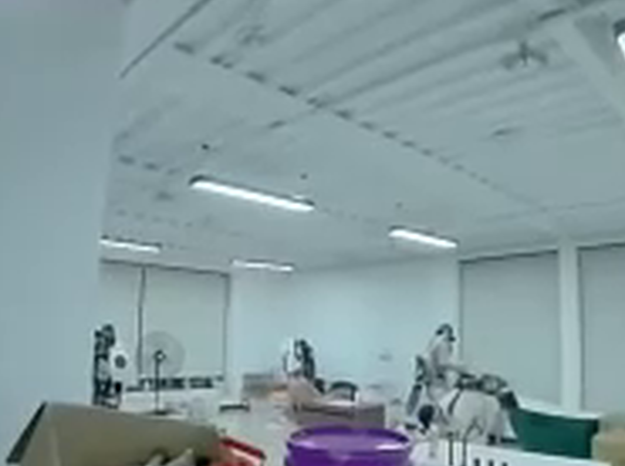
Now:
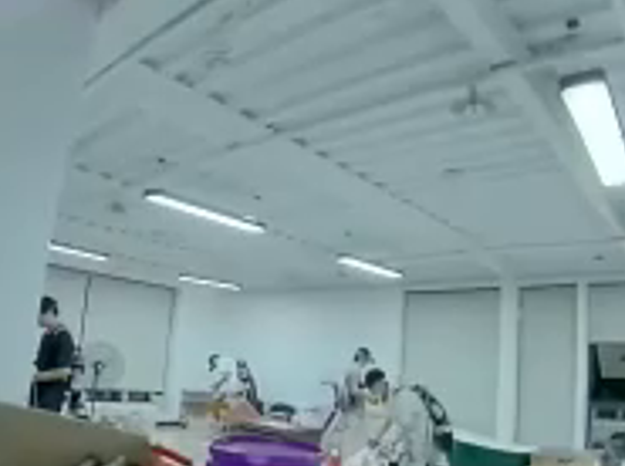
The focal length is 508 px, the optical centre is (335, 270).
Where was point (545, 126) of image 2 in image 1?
[600, 76]
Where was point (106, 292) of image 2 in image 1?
[160, 282]
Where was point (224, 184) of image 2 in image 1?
[270, 164]
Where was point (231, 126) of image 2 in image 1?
[272, 104]
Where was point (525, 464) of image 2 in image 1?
[593, 431]
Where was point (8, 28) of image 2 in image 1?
[37, 23]
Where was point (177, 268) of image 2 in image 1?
[229, 253]
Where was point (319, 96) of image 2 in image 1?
[360, 65]
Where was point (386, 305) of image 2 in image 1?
[442, 276]
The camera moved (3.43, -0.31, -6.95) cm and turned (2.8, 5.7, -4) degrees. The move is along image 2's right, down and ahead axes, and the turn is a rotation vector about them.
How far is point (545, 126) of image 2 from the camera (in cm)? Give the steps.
In image 1: (600, 76)
Lens distortion: too large to triangulate
Depth by eye ≈ 254.1 cm
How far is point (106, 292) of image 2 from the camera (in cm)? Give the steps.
In image 1: (160, 282)
Lens distortion: too large to triangulate
Depth by eye ≈ 501.7 cm
